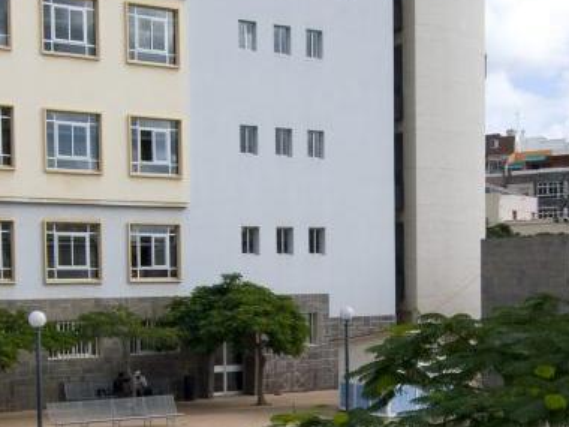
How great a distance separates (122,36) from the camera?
115 ft

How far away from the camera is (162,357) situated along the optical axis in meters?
35.2

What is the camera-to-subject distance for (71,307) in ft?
109

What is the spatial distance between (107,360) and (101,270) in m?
2.84

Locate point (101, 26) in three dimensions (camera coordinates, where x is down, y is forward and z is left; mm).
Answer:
(-5886, 34410, 5771)

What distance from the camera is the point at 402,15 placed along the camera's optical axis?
4720 cm

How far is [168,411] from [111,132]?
9.60 metres

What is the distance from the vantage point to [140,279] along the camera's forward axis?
116 feet

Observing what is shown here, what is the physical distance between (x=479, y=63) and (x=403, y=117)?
4.66 m

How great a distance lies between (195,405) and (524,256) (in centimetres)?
1088

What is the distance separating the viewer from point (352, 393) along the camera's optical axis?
28305 mm

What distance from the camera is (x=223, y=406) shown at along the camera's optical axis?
34.4 metres

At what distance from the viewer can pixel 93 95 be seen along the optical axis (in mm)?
34128

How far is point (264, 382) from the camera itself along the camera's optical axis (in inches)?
1455

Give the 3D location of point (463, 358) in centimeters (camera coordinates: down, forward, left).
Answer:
(105, 823, -126)

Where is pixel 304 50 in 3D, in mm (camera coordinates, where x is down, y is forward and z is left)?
(-5838, 40395, -625)

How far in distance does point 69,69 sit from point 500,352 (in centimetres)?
2731

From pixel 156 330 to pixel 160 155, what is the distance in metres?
6.74
